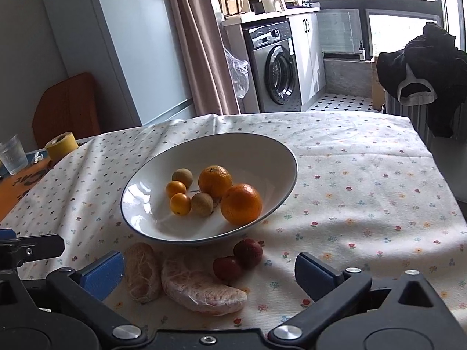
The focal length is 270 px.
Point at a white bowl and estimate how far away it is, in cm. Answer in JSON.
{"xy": [256, 160], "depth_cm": 34.3}
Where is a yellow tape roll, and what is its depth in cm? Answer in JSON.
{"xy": [60, 146], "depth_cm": 58.2}
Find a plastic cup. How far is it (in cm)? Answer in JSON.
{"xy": [11, 153], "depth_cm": 63.6}
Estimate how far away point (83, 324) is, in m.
0.056
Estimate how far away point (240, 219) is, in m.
0.261
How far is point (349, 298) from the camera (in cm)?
6.9
